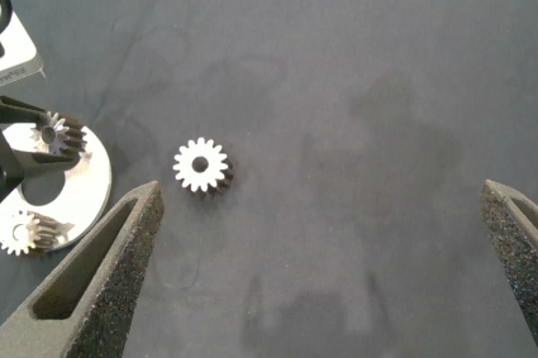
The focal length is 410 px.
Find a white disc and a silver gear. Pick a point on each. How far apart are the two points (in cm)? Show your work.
White disc: pixel (76, 208), depth ≈ 39.5 cm
Silver gear: pixel (31, 238), depth ≈ 36.6 cm
Difference in the image plane ≈ 3.8 cm
Depth difference = 39.5 - 36.6 = 2.9 cm
Straight-line distance = √(difference in the image plane² + depth difference²) = √(3.8² + 2.9²) = 4.8 cm
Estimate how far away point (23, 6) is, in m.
0.446
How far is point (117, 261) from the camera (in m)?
0.090
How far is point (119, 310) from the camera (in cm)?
9.2
